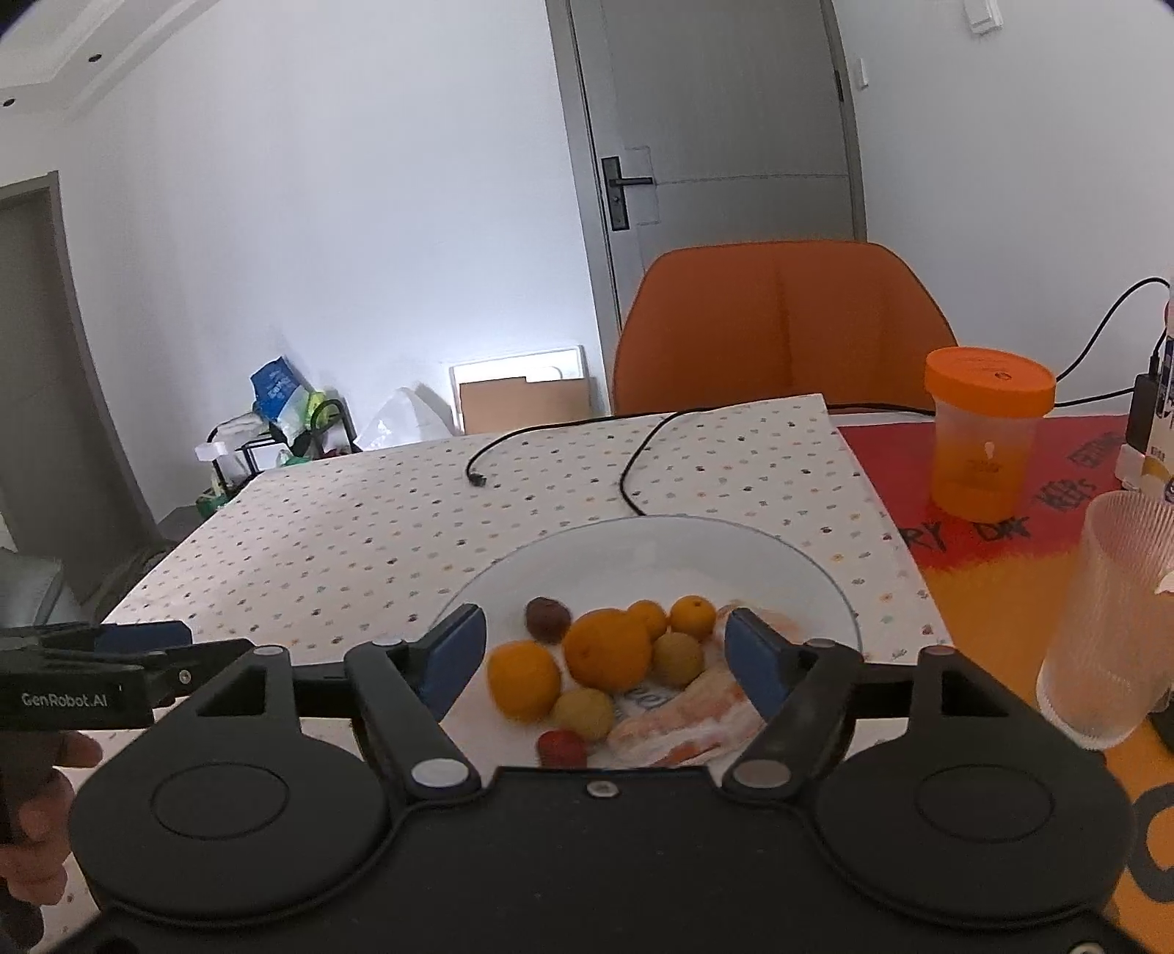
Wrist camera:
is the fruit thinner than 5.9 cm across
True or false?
true
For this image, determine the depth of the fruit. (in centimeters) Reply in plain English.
24 cm.
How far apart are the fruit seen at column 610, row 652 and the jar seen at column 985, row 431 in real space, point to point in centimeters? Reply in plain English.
Looks like 28 cm.
